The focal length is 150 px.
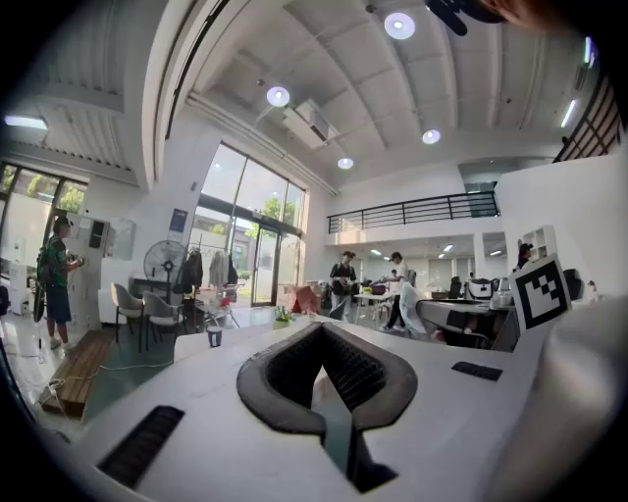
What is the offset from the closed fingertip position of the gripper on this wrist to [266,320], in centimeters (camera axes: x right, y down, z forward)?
(-116.7, 150.4, 293.9)

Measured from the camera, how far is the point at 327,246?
6240 mm

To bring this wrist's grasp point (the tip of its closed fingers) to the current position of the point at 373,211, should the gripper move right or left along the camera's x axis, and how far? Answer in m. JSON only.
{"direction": "right", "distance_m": 1.991}

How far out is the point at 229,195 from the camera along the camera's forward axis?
343.0 cm

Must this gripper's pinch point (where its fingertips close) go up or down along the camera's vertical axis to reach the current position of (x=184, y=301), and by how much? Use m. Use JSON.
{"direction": "down", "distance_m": 0.955}

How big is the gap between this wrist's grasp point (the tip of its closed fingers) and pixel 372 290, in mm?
3204

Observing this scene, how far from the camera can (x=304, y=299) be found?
3.316m

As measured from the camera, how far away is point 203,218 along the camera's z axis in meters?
2.922

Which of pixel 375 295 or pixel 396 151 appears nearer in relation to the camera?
pixel 375 295

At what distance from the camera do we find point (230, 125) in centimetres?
281.9

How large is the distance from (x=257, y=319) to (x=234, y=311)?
790mm

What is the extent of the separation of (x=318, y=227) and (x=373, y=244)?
221.6cm

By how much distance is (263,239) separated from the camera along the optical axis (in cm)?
430.5

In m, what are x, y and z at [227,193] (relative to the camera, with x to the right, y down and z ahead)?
(-2.369, -1.485, 3.381)

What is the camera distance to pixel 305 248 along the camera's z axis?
528.5 centimetres

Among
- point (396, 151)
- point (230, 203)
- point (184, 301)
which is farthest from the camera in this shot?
point (396, 151)

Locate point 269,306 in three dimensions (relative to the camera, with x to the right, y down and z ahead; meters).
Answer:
(-1.464, 1.675, 4.179)

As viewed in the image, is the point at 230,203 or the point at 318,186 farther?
the point at 318,186

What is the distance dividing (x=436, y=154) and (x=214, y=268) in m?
7.416

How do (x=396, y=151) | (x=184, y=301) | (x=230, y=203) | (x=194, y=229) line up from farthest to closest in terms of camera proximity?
(x=396, y=151) > (x=230, y=203) > (x=194, y=229) > (x=184, y=301)

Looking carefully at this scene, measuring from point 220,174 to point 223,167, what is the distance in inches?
9.03

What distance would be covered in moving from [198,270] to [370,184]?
5.988 meters

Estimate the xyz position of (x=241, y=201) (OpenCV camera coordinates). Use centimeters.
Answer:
(-210.5, -135.6, 372.9)

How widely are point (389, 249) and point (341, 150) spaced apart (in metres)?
4.347

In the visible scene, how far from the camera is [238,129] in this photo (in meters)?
2.987

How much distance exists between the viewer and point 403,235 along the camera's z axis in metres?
4.355

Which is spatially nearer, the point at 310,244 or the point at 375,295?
the point at 375,295
